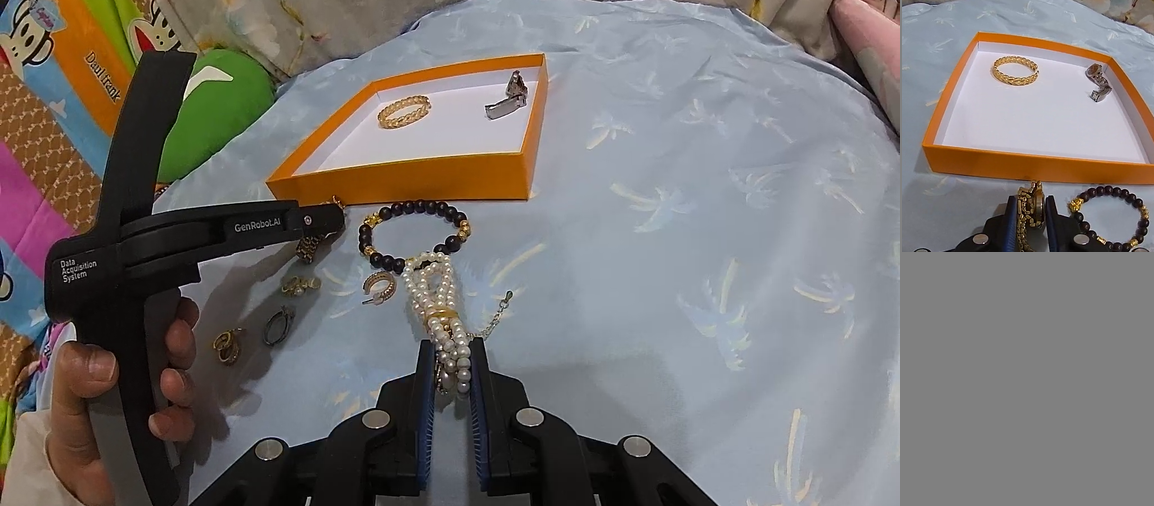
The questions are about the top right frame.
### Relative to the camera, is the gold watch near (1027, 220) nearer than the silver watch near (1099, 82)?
Yep.

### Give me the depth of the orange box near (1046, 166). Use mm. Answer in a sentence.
The orange box near (1046, 166) sits about 125 millimetres away.

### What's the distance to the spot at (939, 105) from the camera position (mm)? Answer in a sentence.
The camera is 138 millimetres from the spot at (939, 105).

